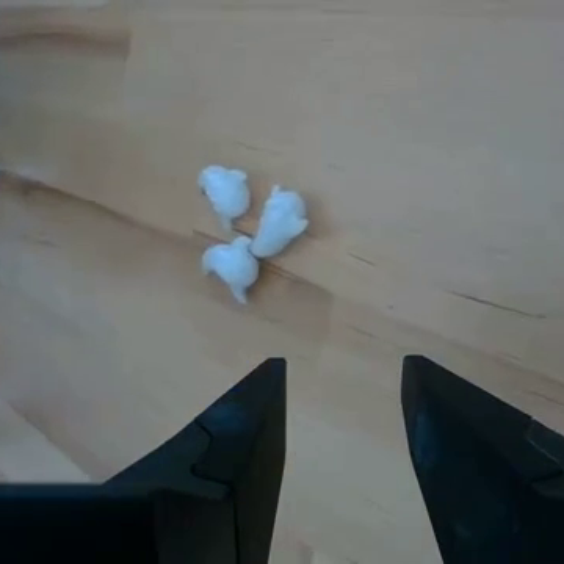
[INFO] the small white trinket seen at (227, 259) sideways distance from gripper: 3.8 cm to the left.
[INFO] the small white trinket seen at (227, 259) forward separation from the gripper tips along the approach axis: 8.7 cm.
